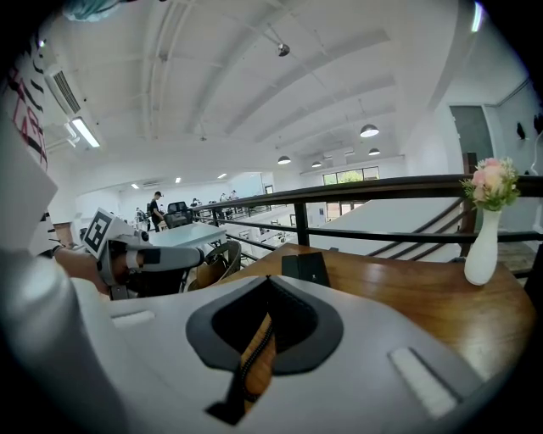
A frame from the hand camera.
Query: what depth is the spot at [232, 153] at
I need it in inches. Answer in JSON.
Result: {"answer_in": 216.2}
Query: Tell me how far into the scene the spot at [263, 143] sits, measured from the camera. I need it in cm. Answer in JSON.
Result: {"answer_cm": 596.1}
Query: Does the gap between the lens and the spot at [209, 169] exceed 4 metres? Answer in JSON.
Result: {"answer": true}
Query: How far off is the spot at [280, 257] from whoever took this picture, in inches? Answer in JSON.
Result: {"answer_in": 24.5}
